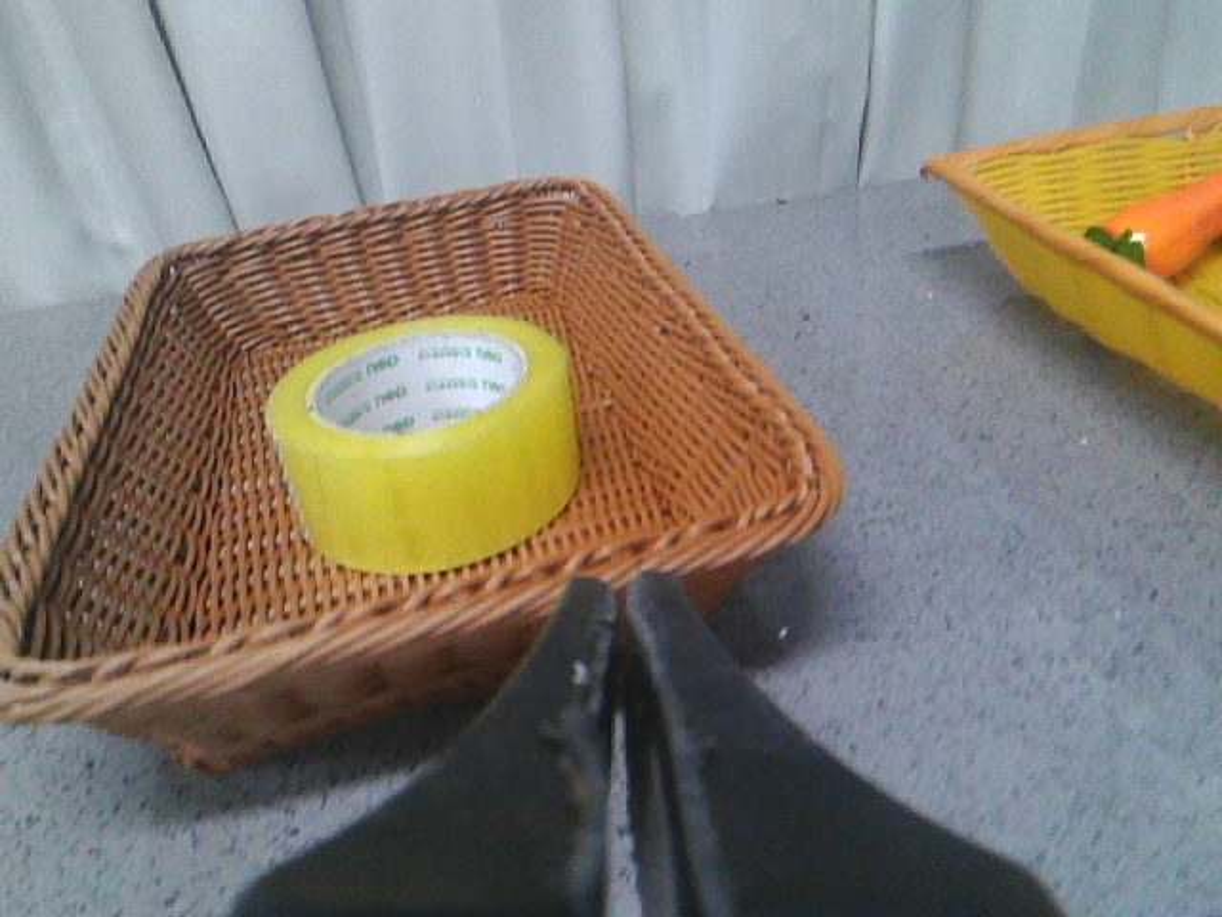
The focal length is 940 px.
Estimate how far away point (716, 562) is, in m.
0.252
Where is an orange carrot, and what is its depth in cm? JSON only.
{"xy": [1173, 224], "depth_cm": 45.5}
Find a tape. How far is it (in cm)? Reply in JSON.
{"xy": [426, 434], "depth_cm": 31.3}
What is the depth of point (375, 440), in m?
0.314
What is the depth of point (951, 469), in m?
0.378
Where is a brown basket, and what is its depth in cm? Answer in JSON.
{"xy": [172, 616], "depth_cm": 31.8}
